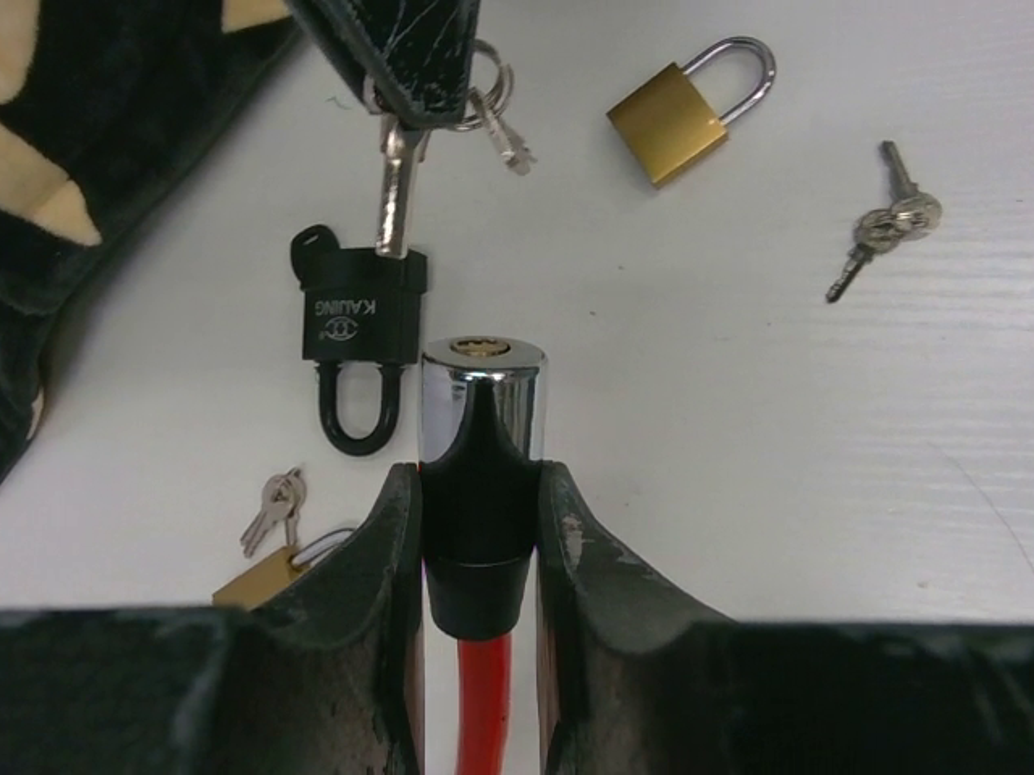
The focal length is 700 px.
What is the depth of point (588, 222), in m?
0.278
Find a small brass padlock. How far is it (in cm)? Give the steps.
Pixel: (664, 120)
Edges: (630, 150), (769, 52)
Apparent span = √((769 - 630)² + (150 - 52)²) = 170 px
True span ≈ 5.9 cm
Depth = focal length · true span / apparent span = 700 · 5.9 / 170 = 24.3 cm
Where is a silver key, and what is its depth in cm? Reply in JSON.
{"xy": [283, 491], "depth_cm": 33.0}
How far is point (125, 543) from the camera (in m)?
0.382
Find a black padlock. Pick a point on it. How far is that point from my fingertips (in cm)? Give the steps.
Where the fingertips would meet: pixel (487, 477), depth ≈ 14.9 cm
Black padlock: pixel (364, 289), depth ≈ 29.1 cm
Ahead = object depth - fingertip depth = 29.1 - 14.9 = 14.2 cm
Right of the fingertips ≈ -5.3 cm
Down from the fingertips ≈ -6.0 cm
Straight-line distance = √(ahead² + right² + down²) = √(14.2² + (-5.3)² + (-6.0)²) = 16.3 cm
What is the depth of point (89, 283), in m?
0.414
